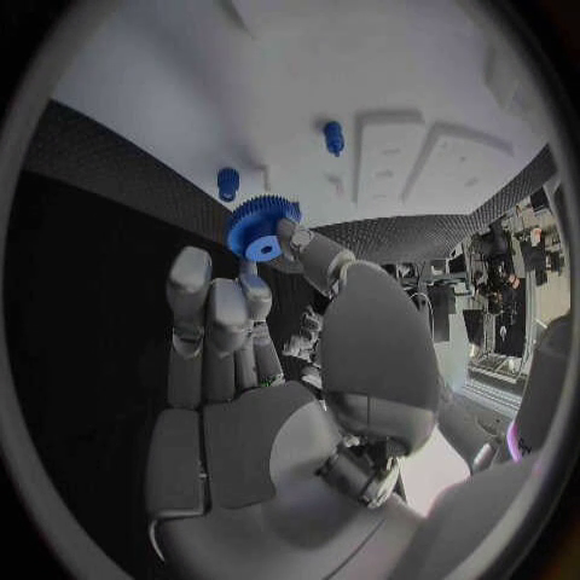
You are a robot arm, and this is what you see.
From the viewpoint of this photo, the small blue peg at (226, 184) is 13 cm away.
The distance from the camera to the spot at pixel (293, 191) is 18 cm.
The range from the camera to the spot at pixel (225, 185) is 13 cm.
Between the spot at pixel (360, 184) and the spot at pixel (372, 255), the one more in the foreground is the spot at pixel (360, 184).
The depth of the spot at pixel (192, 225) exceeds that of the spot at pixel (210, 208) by 4 cm.
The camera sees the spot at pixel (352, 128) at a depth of 10 cm.
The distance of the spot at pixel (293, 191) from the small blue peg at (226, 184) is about 8 cm.
